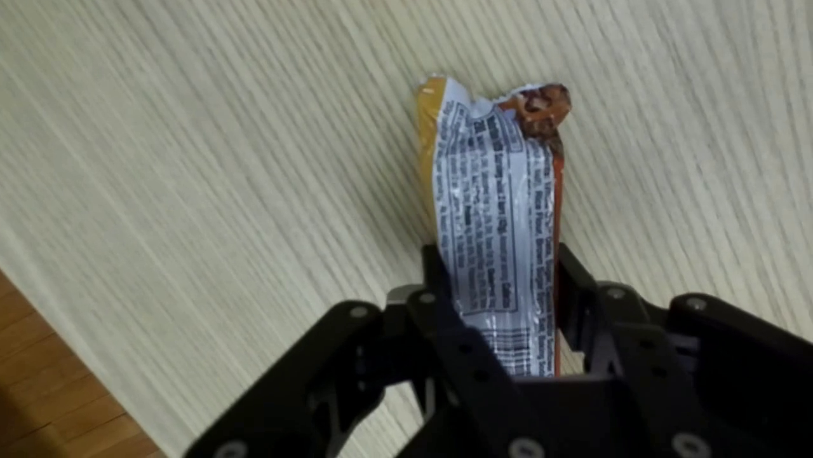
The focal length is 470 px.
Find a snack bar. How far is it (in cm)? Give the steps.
Position in the image: (495, 191)
Edge pixels: (430, 223), (559, 229)
Apparent span = sqrt((559 - 430)^2 + (229 - 223)^2) = 129 px
Actual span: about 4.1 cm
Distance from the camera = focal length * actual span / apparent span = 470 * 4.1 / 129 = 14.9 cm
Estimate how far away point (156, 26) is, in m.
0.15
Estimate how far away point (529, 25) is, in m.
0.15
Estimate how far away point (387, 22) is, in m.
0.15
